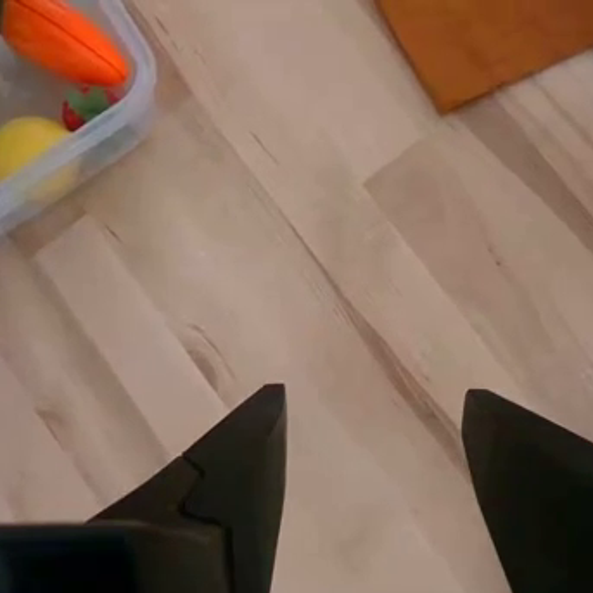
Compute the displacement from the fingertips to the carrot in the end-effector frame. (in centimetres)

15.4 to the left; 9.3 up; 24.1 forward

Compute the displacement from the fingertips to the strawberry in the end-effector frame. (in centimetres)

13.3 to the left; 5.8 up; 22.7 forward

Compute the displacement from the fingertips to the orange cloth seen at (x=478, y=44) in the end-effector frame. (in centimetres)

8.4 to the right; 8.9 up; 26.3 forward

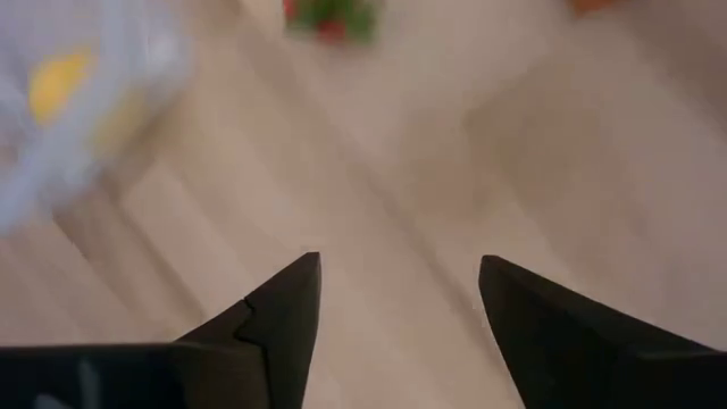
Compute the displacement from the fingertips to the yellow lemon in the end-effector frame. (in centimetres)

15.1 to the left; 5.5 up; 8.7 forward

